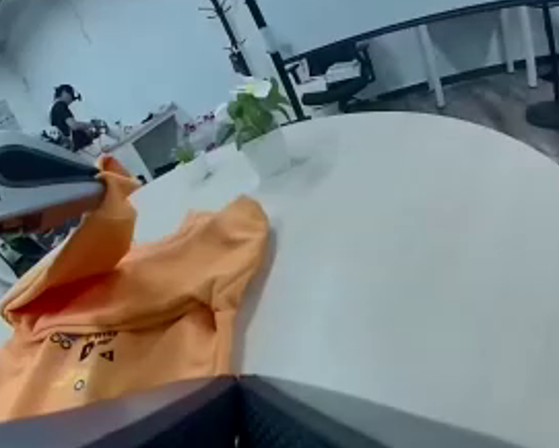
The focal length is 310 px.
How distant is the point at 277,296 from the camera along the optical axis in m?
0.262

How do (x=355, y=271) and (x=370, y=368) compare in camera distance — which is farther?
(x=355, y=271)

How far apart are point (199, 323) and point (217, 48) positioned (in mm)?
3275

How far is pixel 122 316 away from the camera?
263mm

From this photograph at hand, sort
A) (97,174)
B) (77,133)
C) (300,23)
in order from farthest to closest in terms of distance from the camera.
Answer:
(77,133), (300,23), (97,174)

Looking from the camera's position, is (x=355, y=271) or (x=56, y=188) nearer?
(x=56, y=188)

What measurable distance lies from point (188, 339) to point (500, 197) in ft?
0.958

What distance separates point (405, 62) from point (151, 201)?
2.794 meters

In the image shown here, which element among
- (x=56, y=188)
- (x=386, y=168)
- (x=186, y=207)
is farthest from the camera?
(x=186, y=207)

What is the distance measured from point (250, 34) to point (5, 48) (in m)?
4.345

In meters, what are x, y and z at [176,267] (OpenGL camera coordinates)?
(-0.105, -0.045, -0.305)

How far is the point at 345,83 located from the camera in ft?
7.095

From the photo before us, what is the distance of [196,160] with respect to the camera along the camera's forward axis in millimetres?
601

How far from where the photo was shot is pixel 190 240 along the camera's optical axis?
33.3 cm

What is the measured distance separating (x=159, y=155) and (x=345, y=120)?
390.9cm

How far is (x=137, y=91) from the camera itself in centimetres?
345.0

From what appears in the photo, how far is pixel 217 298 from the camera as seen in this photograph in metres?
0.240

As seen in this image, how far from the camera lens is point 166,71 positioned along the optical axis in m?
3.180

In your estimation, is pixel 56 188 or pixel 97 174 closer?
pixel 56 188

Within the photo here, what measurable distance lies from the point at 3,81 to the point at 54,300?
5.677 metres

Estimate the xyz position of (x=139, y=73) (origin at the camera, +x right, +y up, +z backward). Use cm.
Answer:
(-164.7, 183.0, -328.1)

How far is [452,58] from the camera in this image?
2.457 metres

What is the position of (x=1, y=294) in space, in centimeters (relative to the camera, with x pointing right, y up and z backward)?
(-134.6, -34.7, -114.5)
